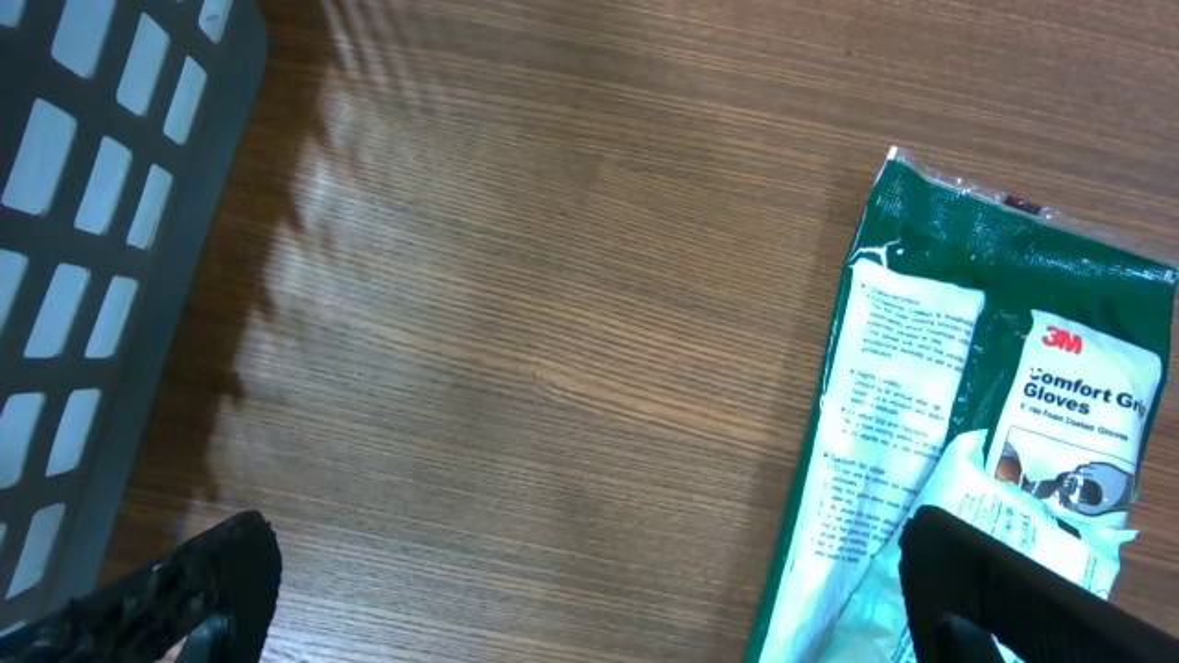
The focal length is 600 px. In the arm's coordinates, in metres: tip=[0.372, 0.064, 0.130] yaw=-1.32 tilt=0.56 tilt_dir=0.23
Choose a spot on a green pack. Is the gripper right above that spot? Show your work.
Green pack: pixel (1001, 319)
Where the gripper would land: (577, 456)
Offset right in the picture ≈ 0.165 m
Offset up in the picture ≈ 0.054 m
Picture right, in the arm's axes = (cos(yaw), sin(yaw)) = (cos(-1.32), sin(-1.32)) = (0.248, -0.969)
Picture up, in the arm's axes = (-sin(yaw), cos(yaw)) = (0.969, 0.248)
Move = offset right × picture right + offset up × picture up = 0.165 × (0.248, -0.969) + 0.054 × (0.969, 0.248) = (0.093, -0.146) m
New position = tip + move = (0.372, 0.064) + (0.093, -0.146) = (0.465, -0.082) m
Length of the move = √(0.093² + (-0.146)²) = 0.173 m
Lined up (within 0.02 m)? 0.173 ≥ 0.02, so no
